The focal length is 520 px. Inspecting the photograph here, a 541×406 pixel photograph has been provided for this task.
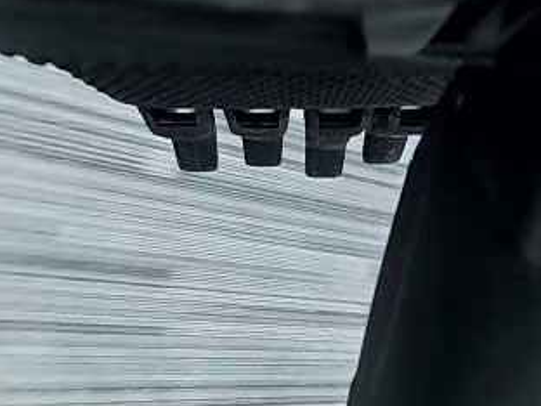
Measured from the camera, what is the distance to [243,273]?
694 mm

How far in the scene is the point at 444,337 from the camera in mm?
52

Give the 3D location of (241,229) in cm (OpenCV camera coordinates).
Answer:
(-3.8, 3.7, 70.4)

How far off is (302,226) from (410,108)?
0.668m

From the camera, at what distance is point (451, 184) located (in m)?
0.051

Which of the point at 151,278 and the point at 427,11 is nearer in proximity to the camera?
the point at 427,11

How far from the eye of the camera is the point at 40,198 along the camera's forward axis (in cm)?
58.7

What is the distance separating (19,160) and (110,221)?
11.3cm

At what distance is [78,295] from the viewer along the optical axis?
586 mm

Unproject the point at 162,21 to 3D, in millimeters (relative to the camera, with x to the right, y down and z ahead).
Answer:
(-11, -18, 55)

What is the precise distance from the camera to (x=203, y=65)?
65 mm

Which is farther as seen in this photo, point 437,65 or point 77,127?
point 77,127

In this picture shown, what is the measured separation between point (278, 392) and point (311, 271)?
17.8 cm

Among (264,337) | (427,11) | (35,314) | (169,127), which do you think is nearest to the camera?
(427,11)

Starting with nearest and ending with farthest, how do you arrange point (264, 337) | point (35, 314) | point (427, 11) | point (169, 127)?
point (427, 11), point (169, 127), point (35, 314), point (264, 337)

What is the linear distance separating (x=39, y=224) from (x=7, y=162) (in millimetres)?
73

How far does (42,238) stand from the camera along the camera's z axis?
22.82 inches

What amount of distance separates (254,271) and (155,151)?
0.202 m

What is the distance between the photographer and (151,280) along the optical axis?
630mm

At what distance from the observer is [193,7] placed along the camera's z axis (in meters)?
0.053

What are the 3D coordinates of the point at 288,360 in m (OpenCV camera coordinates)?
(0.026, 0.219, 0.706)

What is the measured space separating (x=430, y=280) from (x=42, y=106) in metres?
0.627

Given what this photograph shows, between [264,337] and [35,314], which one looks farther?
[264,337]
